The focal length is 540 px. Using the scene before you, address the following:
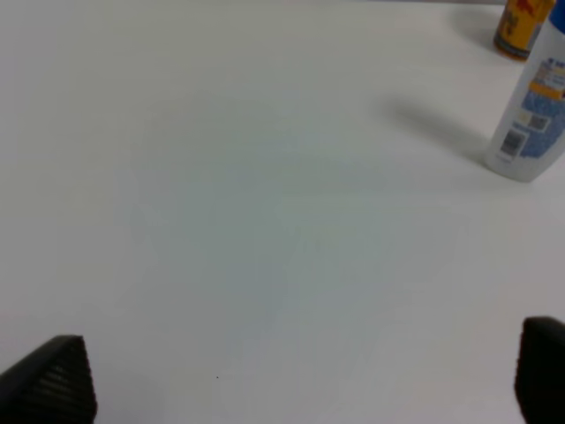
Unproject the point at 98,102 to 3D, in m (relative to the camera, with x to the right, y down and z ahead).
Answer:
(-0.150, -0.086, 0.442)

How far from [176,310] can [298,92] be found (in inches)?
9.13

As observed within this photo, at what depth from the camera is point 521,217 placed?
36.8 cm

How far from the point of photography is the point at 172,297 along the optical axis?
31.7 cm

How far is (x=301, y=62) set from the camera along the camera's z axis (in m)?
0.49

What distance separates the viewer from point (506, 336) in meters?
0.30

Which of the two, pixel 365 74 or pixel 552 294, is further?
pixel 365 74

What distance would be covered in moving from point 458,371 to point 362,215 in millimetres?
119

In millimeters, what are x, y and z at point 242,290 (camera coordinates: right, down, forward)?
(-23, 49, 321)

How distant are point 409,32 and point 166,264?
35.3 centimetres

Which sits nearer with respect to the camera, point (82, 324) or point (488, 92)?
point (82, 324)

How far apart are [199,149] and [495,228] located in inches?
8.60

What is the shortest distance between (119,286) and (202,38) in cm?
28.6

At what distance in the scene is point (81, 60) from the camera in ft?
1.58

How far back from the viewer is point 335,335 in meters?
0.30

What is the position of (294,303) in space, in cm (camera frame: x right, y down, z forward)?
(0.8, 5.6, 31.6)

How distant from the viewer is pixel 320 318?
12.20 inches

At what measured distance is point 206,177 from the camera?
38.7cm

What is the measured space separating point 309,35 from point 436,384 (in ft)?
1.18

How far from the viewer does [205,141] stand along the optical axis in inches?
16.30
